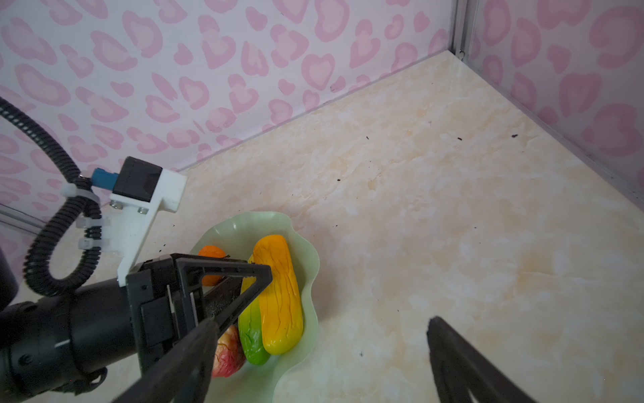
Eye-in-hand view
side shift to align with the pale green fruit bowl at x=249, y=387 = Left: 7.4 cm
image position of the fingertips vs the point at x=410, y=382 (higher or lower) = Higher
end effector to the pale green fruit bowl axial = 7.1 cm
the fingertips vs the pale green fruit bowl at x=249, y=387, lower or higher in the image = Higher
